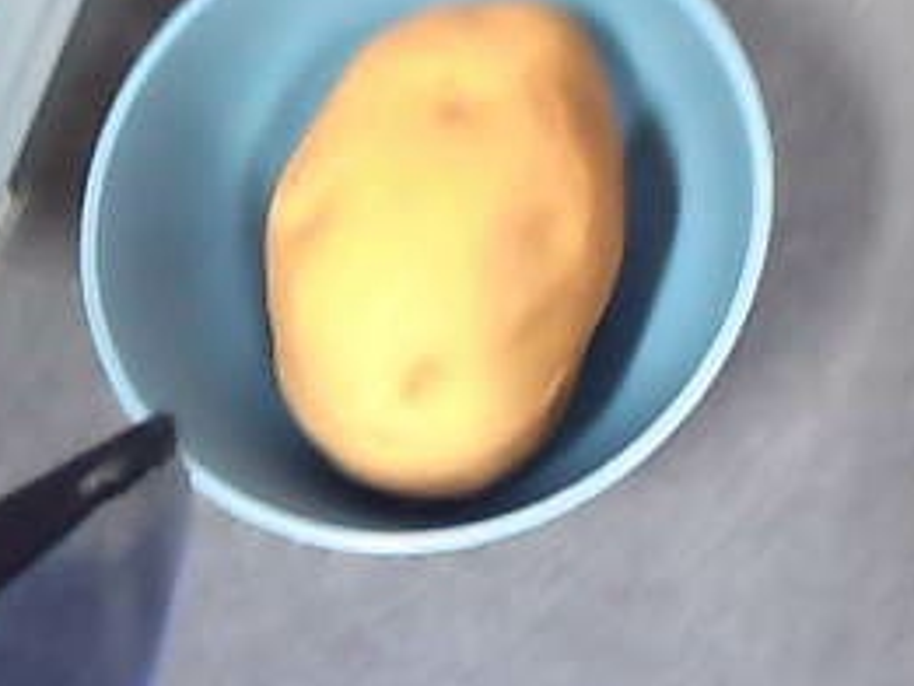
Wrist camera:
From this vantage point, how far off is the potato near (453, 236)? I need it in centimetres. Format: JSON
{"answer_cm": 26.7}

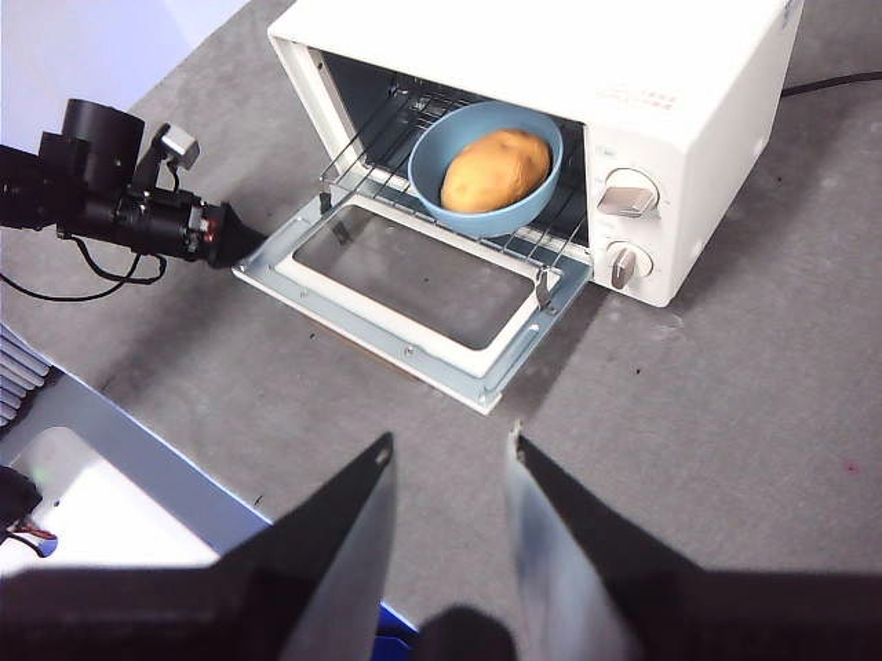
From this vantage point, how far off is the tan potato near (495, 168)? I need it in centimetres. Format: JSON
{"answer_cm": 46.3}

